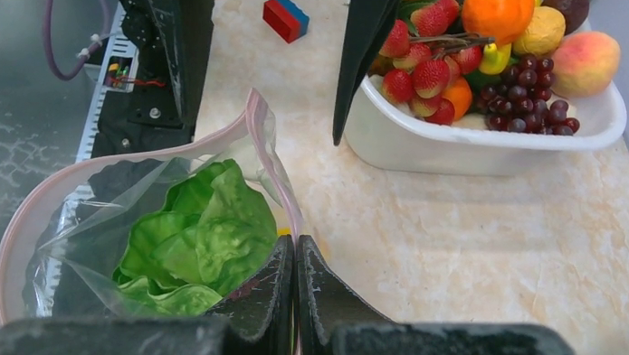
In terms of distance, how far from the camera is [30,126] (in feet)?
1.539

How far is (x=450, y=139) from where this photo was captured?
407 mm

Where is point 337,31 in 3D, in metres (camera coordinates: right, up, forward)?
(0.037, 0.239, 0.648)

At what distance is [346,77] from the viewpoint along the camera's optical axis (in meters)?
0.175

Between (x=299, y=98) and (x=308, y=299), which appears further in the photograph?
(x=299, y=98)

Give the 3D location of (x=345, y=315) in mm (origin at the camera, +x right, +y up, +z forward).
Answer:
(6, -28, 79)

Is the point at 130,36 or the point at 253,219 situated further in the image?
the point at 130,36

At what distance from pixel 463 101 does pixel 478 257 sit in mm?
207

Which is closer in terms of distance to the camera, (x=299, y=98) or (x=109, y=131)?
(x=109, y=131)

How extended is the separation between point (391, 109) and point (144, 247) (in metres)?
0.282

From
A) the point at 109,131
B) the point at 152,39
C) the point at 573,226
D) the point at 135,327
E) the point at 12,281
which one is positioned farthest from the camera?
the point at 573,226

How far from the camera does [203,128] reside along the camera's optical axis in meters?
0.523

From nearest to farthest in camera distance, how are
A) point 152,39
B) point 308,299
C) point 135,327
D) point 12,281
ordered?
point 135,327, point 308,299, point 12,281, point 152,39

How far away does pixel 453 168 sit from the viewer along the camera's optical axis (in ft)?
1.760

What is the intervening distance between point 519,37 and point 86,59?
56.2 cm

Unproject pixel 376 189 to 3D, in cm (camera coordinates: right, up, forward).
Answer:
(8.3, -1.6, 53.4)

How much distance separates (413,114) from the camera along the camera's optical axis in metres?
0.462

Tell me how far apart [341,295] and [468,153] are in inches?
17.11

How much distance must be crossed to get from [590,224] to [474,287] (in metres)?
0.231

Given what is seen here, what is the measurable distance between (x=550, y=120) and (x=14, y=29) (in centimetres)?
70.1

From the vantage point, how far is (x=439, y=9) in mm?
419

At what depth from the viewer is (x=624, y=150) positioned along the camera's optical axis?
2.181ft

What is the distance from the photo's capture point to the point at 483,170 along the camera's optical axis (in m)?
0.545
